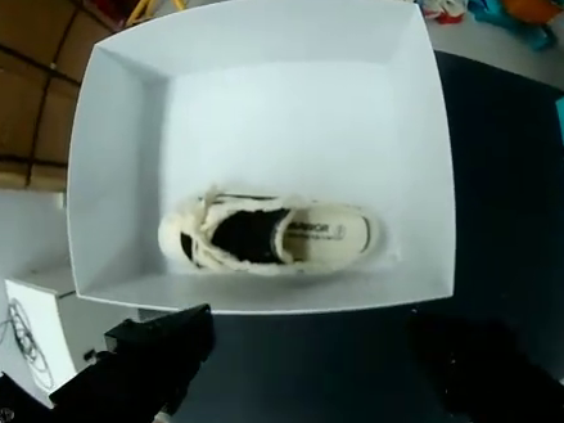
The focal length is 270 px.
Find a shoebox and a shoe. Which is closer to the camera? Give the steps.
Shoebox: at (306, 95), depth ≈ 33.9 cm
Shoe: at (226, 233), depth ≈ 28.3 cm
Compare the depths: 28.3 < 33.9
Closer: shoe
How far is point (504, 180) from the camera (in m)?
0.35
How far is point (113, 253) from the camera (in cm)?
27.4
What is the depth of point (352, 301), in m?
0.22
